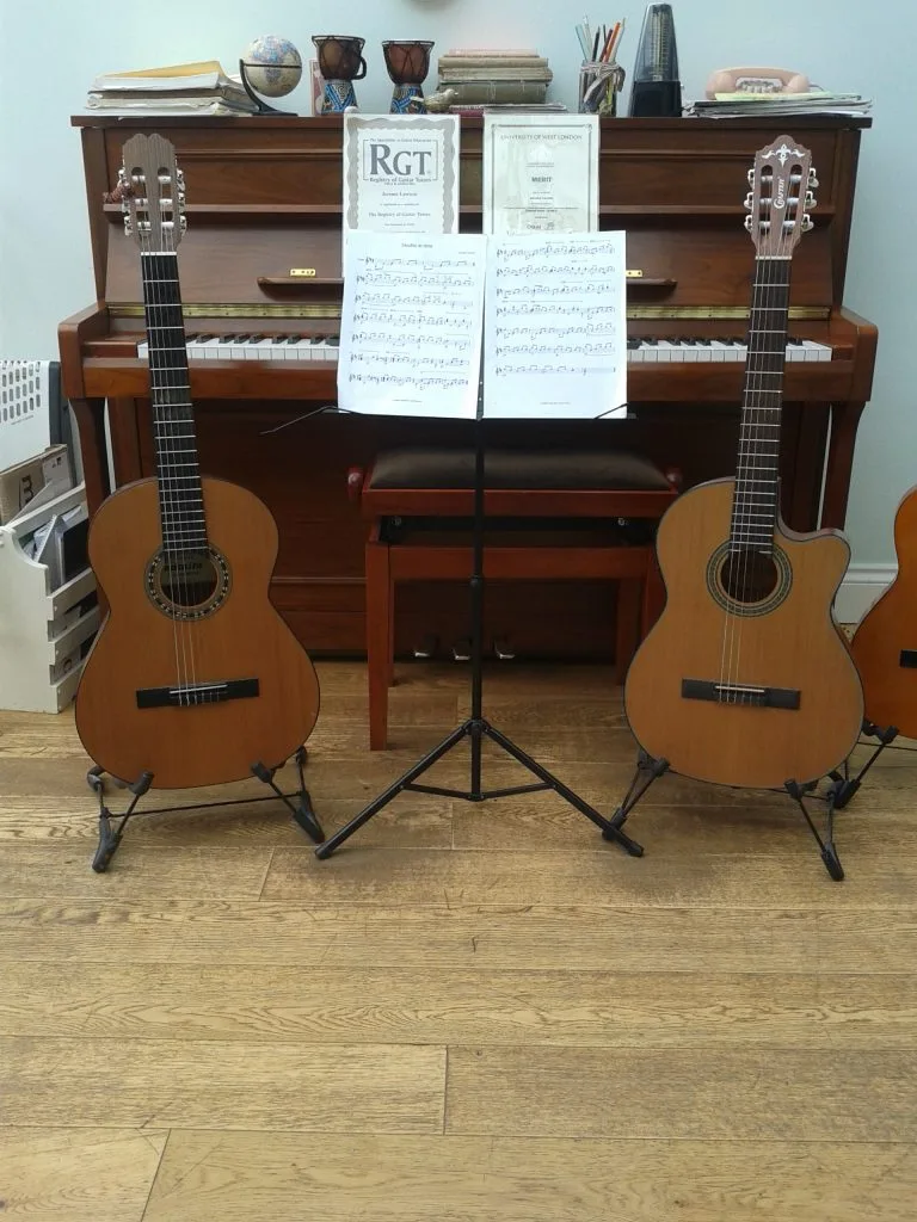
**Question:** does the camera sit more than 16 ft from the black music stand at [475, 718]
Answer yes or no.
**Answer:** no

**Question:** Could you estimate how far the piano keyboard at [327, 350] is from the camera, in feet?
**Answer:** 8.8 ft

**Question:** Can you tell if the surface at [302, 322] is closer to the camera than the classical guitar at [184, 566]? Answer yes or no.
**Answer:** no

**Question:** What's the 3D distance the piano keyboard at [327, 350] to the surface at [302, 322], in feet?
**Answer:** 0.5 ft

